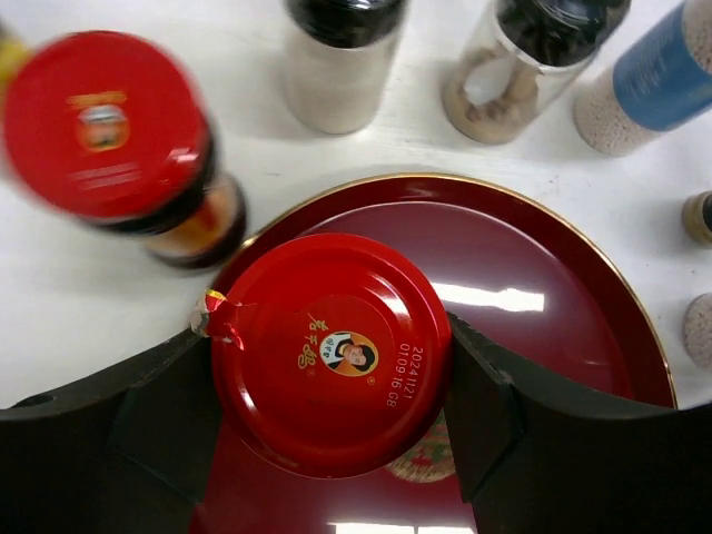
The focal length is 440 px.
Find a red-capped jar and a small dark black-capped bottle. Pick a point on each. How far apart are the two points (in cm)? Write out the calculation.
Red-capped jar: at (332, 364), depth ~ 11.1 cm
Small dark black-capped bottle: at (342, 41), depth ~ 20.0 cm
Difference in the image plane ~ 13.1 cm
Depth difference = 20.0 - 11.1 = 8.9 cm
Straight-line distance = sqrt(difference in the image plane**2 + depth difference**2) = sqrt(13.1**2 + 8.9**2) = 15.8 cm
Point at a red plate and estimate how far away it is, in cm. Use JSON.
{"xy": [507, 266], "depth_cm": 28.5}
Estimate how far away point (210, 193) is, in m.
0.180
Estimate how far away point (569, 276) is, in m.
0.287
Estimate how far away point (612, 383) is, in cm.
28.1
